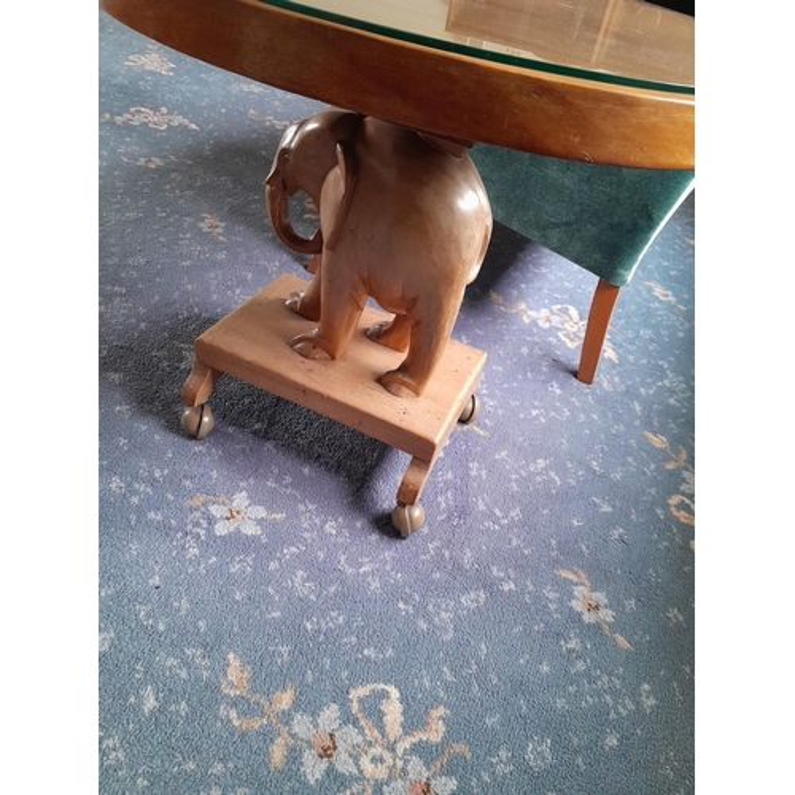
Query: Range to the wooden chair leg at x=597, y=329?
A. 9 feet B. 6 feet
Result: B.
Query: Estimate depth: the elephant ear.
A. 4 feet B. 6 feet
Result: A.
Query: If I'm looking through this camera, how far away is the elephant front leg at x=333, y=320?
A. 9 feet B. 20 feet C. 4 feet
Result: C.
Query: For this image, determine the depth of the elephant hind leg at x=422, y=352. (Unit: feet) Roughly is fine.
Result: 4 feet
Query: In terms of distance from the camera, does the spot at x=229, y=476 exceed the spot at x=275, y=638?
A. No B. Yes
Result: B.
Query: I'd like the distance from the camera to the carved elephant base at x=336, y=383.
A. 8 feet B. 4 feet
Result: B.
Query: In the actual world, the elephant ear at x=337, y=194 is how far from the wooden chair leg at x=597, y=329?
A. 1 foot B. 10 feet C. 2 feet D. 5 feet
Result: C.
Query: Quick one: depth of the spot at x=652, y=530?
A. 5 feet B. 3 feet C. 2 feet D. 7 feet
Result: A.
